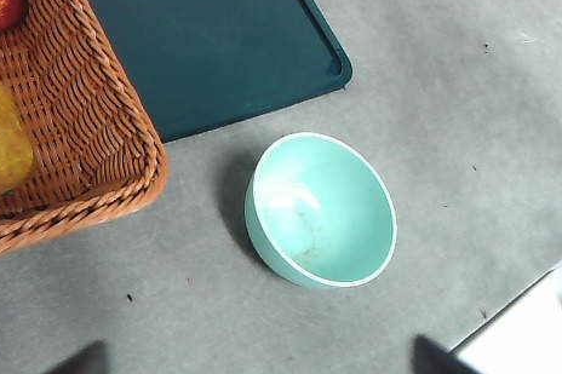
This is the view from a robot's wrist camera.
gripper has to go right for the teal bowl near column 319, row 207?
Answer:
yes
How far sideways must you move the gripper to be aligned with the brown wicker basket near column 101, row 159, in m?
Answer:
0.107 m left
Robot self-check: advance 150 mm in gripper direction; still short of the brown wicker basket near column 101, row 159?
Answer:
yes
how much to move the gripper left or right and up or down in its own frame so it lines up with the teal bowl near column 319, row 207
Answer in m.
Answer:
0.047 m right, then 0.079 m down
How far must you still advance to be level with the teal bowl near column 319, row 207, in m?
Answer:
0.329 m
